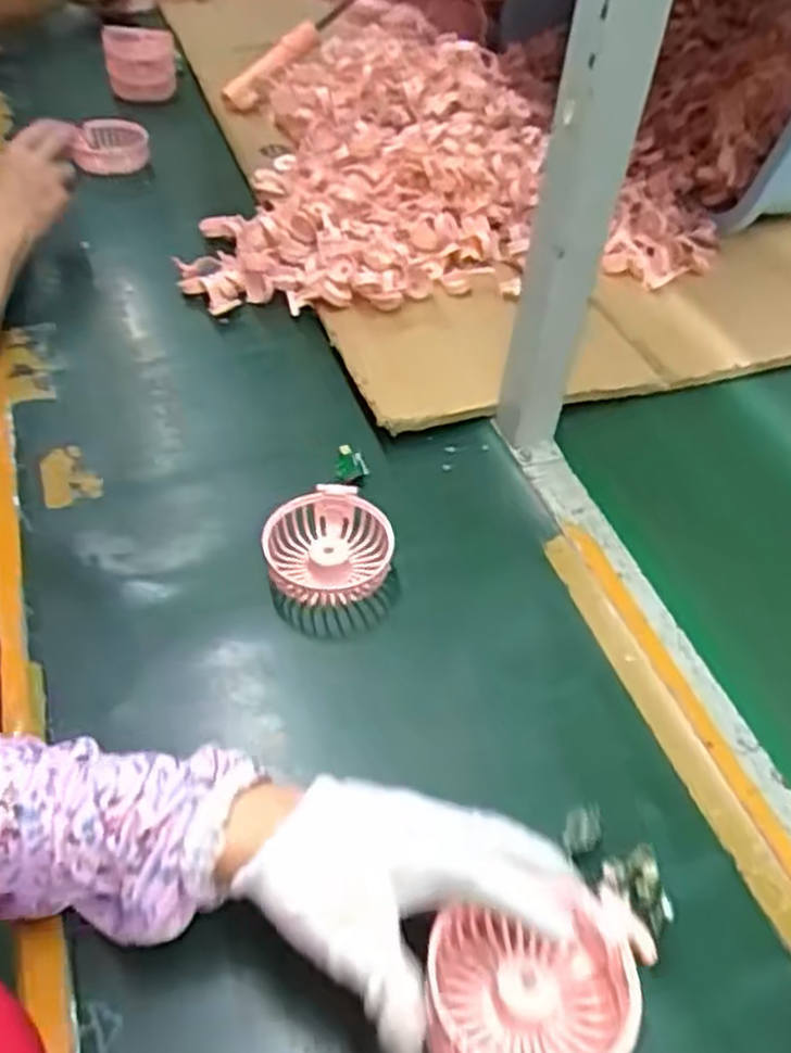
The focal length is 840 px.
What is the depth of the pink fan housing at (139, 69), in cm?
100.2
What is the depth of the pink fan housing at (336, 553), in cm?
61.2
